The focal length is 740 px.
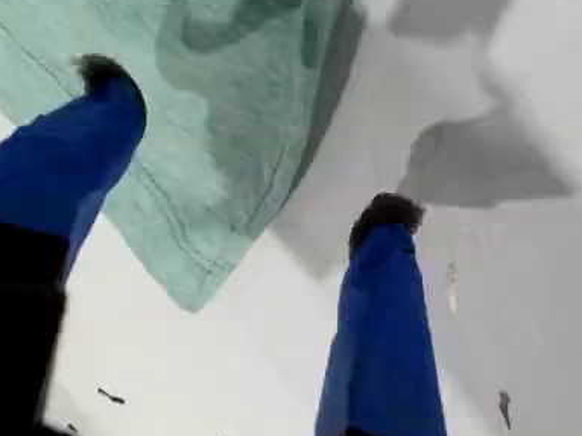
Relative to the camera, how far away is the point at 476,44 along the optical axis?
13.2 cm

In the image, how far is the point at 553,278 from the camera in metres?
0.146

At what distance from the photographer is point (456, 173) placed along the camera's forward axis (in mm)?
146

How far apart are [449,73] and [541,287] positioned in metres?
0.048

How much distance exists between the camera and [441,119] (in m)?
0.142

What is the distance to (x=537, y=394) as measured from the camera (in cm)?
16.1

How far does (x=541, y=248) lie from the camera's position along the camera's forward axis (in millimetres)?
144

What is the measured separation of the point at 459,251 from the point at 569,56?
4.6 centimetres

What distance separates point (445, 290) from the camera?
160 millimetres

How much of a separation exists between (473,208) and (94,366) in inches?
5.94

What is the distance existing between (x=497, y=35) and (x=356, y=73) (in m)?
0.029

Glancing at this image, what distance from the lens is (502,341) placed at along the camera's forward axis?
0.159 m

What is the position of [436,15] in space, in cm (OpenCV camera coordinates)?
(2.6, -3.6, 13.3)

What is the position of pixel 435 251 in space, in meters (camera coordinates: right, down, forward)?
(0.031, 0.007, 0.157)

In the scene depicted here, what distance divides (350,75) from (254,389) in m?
0.102

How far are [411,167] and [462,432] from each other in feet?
0.233

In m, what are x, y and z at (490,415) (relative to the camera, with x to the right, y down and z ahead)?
(0.047, 0.047, 0.171)

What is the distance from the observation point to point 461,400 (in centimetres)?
17.3
